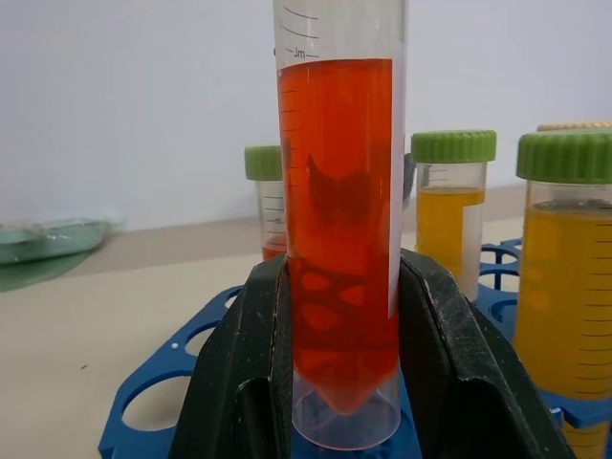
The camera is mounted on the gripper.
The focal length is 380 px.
If I'm looking through this camera, how far away is the point at (x=91, y=212)?
Answer: Roughly 52.4 cm from the viewpoint.
If I'm looking through this camera, how far away is the point at (x=444, y=207)?
Answer: Roughly 17.4 cm from the viewpoint.
If I'm looking through this camera, how far away is the point at (x=311, y=315)?
Answer: Roughly 8.9 cm from the viewpoint.
If I'm looking through this camera, how far away is the point at (x=360, y=342)?
Answer: Roughly 8.7 cm from the viewpoint.
If I'm looking through this camera, how far away is the point at (x=375, y=136)?
Answer: Roughly 7.8 cm from the viewpoint.
If I'm looking through this camera, how far away is the point at (x=332, y=407)?
Answer: Roughly 9.4 cm from the viewpoint.
